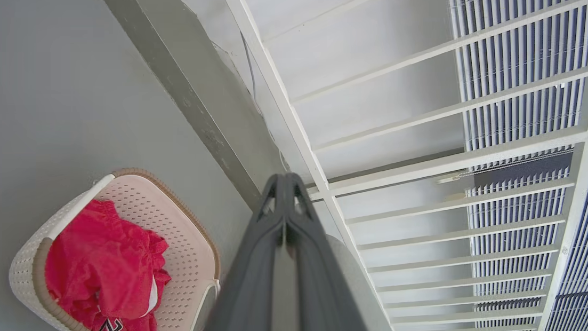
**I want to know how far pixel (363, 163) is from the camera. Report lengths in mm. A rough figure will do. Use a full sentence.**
Measured from the camera, pixel (363, 163) is 1152 millimeters away.

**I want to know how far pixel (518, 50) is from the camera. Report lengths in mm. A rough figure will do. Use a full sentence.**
Pixel (518, 50) appears at a camera distance of 693 millimeters.

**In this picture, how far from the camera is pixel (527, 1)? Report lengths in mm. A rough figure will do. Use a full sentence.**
The estimated depth of pixel (527, 1) from the camera is 625 millimeters.

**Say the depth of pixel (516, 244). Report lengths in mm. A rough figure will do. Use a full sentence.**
The camera depth at pixel (516, 244) is 1120 millimeters.

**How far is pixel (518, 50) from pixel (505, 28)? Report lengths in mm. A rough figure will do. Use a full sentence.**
The distance separating pixel (518, 50) and pixel (505, 28) is roughly 94 millimeters.

